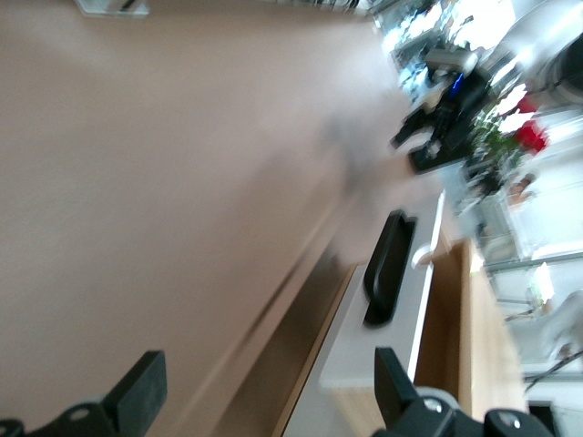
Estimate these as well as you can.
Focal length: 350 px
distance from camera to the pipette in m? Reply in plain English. This image doesn't seem to have a pipette in it.
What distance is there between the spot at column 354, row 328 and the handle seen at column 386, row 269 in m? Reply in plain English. Somewhere around 0.069 m.
